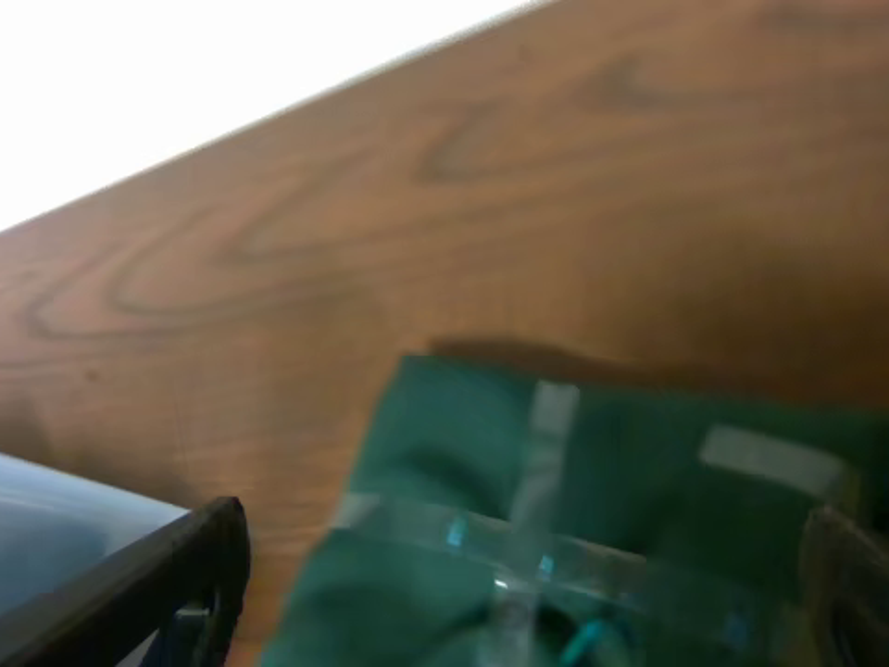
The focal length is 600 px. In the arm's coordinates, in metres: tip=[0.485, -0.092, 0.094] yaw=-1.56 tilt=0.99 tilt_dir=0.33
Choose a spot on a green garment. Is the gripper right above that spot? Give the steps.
Green garment: pixel (389, 599)
Where the gripper would land: (623, 581)
Offset right in the picture ≈ -0.067 m
Offset up in the picture ≈ -0.002 m
Picture right, in the arm's axes = (cos(yaw), sin(yaw)) = (cos(-1.56), sin(-1.56)) = (0.011, -1.000)
Picture up, in the arm's axes = (-sin(yaw), cos(yaw)) = (1.000, 0.011)
Move = offset right × picture right + offset up × picture up = -0.067 × (0.011, -1.000) + (-0.002) × (1.000, 0.011) = (-0.003, 0.067) m
Target = tip + move = (0.485, -0.092) + (-0.003, 0.067) = (0.482, -0.025) m
Length of the move = √((-0.003)² + 0.067²) = 0.067 m
Lined up (within 0.02 m)? 0.067 ≥ 0.02, so no
